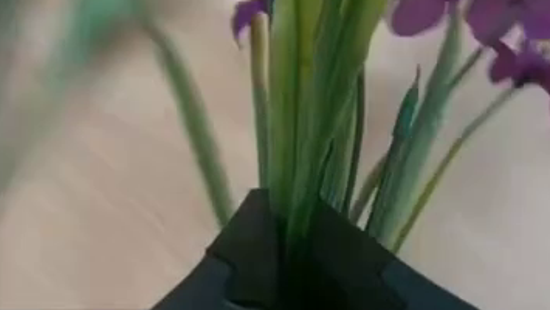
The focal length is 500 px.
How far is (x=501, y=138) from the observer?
0.185 m

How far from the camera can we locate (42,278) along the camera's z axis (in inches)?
8.06

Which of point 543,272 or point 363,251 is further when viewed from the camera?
point 543,272

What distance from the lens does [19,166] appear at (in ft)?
0.741

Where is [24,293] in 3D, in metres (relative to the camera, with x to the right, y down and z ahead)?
(-0.105, 0.058, 0.204)

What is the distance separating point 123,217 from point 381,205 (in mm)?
104

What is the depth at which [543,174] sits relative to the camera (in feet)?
0.585

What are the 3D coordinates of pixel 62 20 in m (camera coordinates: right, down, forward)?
(-0.112, -0.071, 0.252)

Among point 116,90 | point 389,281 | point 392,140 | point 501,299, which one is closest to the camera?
point 389,281

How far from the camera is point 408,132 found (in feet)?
0.634

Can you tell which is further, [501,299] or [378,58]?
[378,58]

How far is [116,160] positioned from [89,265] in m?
0.046

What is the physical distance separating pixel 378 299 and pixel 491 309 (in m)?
0.123

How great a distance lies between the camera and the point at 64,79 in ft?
0.780

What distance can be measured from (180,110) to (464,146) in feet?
0.380

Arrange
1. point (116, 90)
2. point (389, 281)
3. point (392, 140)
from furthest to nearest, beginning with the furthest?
1. point (116, 90)
2. point (392, 140)
3. point (389, 281)

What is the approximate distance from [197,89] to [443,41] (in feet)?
0.344

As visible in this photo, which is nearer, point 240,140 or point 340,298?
point 340,298

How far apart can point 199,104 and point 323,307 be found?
15.1 centimetres

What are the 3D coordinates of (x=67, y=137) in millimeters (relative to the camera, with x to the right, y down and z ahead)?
(-97, -8, 226)

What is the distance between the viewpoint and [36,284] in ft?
0.671

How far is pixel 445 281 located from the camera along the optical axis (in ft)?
0.570

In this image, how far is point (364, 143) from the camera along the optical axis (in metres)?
0.196
